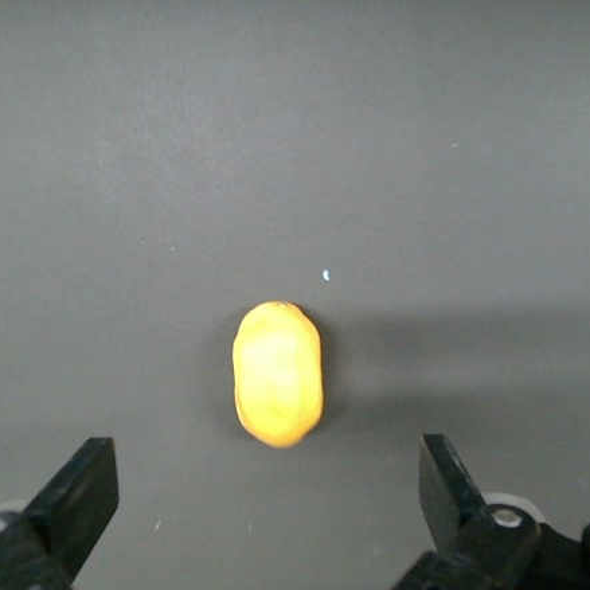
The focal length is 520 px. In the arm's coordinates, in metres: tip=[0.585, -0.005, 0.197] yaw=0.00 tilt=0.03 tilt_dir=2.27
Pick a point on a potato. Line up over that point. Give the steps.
Potato: at (278, 372)
Where the gripper would land: (290, 360)
Offset right in the image ~ -0.007 m
Offset up in the image ~ -0.007 m
Image right, in the arm's axes = (cos(yaw), sin(yaw)) = (cos(0.00), sin(0.00)) = (1.000, 0.000)
Image up, in the arm's axes = (-sin(yaw), cos(yaw)) = (0.000, 1.000)
Move = offset right * image right + offset up * image up = -0.007 * (1.000, 0.000) + (-0.007) * (0.000, 1.000) = (-0.007, -0.007) m
Goal = tip + move = (0.585, -0.005) + (-0.007, -0.007) = (0.578, -0.012) m
Distance to move = sqrt((-0.007)**2 + (-0.007)**2) = 0.010 m
Lined up to begin with (within 0.02 m)? 0.010 < 0.02, so yes
